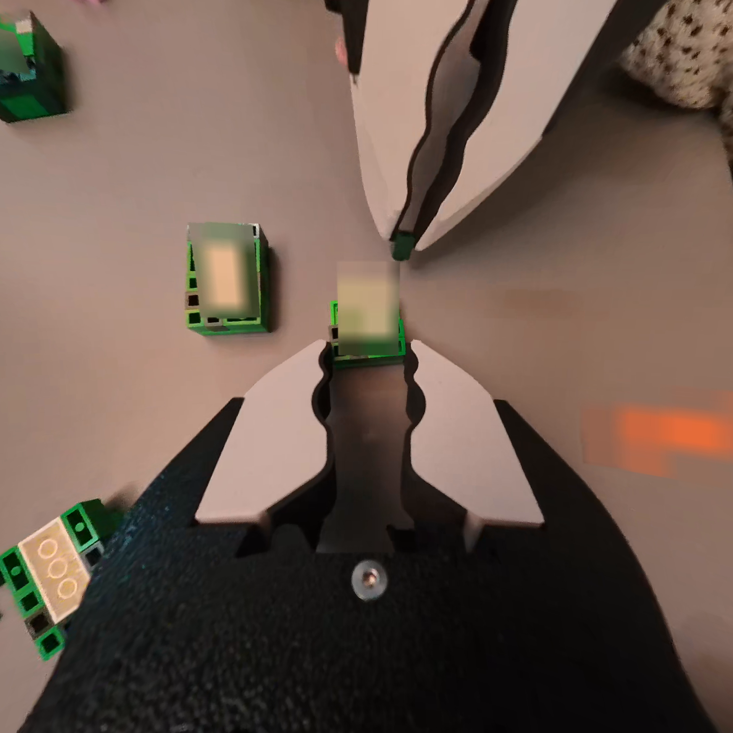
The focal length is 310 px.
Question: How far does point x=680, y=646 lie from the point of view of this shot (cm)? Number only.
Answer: 13.0

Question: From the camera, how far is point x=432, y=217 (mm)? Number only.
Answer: 120

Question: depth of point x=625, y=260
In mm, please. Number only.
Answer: 167

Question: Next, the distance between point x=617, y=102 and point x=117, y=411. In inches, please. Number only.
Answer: 12.8

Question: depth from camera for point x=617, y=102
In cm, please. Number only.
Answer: 18.8

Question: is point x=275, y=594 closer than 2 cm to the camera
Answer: no

